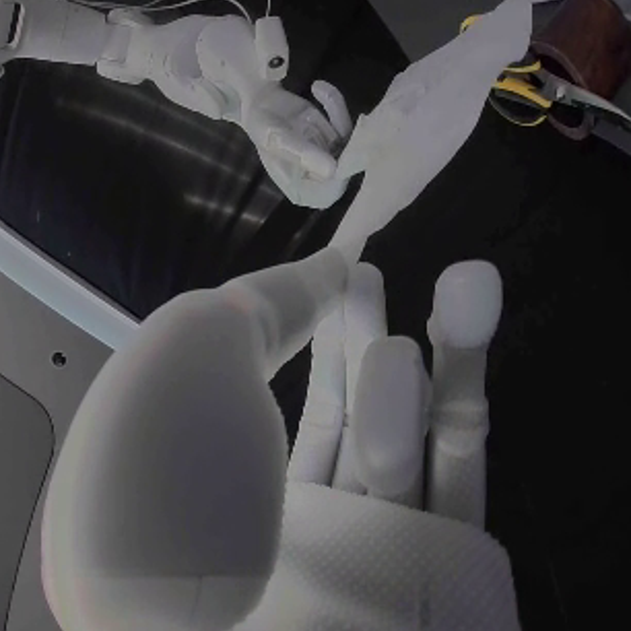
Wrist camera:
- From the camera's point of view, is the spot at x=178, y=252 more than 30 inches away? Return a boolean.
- true
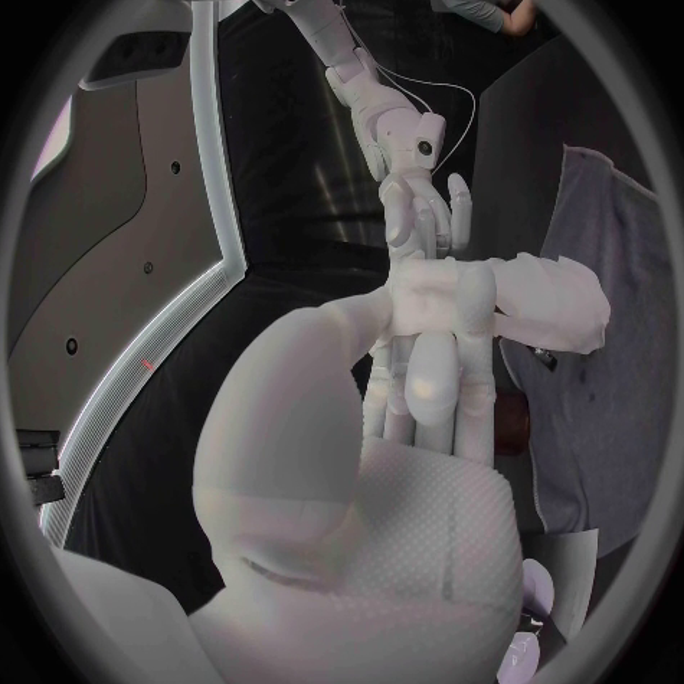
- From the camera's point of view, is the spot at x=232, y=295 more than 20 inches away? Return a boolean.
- true
